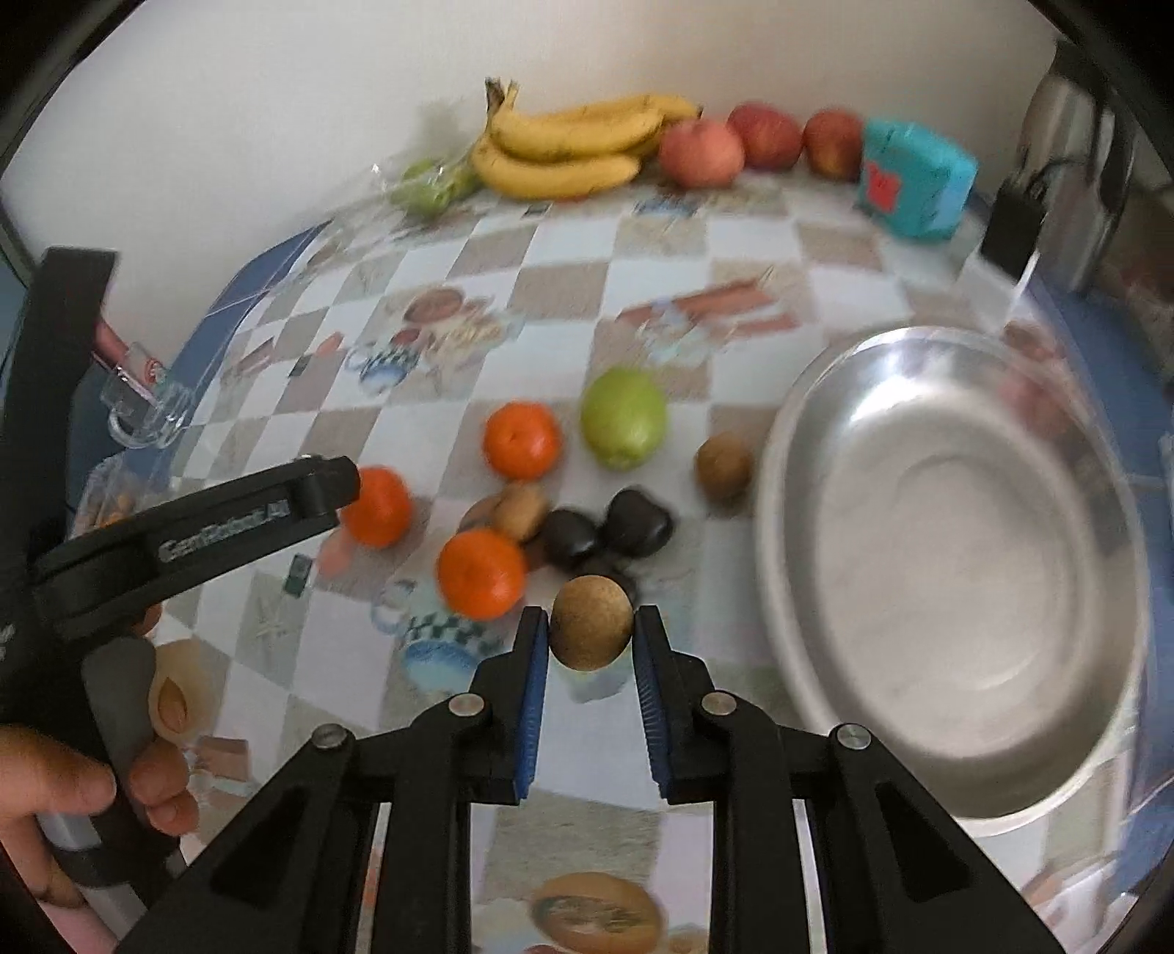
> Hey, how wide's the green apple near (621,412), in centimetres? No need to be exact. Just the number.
4
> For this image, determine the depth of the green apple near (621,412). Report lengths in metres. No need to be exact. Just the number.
0.18
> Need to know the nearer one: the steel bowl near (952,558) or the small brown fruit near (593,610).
small brown fruit
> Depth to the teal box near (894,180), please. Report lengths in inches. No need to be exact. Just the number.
8
